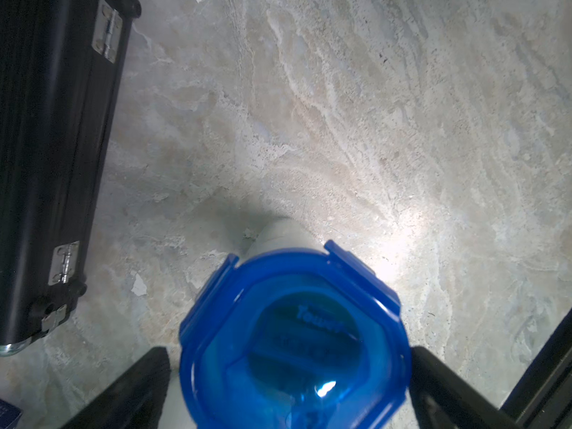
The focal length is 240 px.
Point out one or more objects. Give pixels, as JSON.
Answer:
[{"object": "blue lid", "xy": [294, 345]}]

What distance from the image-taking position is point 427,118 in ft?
0.731

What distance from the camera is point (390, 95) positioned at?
21.9cm

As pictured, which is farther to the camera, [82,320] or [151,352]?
[82,320]

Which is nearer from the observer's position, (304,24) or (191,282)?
(304,24)

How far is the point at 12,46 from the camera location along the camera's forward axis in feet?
0.492

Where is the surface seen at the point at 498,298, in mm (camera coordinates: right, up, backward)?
(219, -81, -248)

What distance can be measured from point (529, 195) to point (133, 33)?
0.389 metres

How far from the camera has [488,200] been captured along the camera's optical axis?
9.24 inches

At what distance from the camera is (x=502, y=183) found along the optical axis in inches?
9.18

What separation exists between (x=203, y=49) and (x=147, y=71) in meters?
0.052

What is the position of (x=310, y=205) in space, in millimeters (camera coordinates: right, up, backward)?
(23, 8, -229)

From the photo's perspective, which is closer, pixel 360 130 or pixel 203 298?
pixel 203 298

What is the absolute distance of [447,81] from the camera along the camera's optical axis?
0.220 metres

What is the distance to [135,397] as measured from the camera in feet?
0.237

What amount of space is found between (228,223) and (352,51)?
18.2 centimetres

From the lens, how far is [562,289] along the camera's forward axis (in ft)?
0.818

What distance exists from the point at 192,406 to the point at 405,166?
230 millimetres
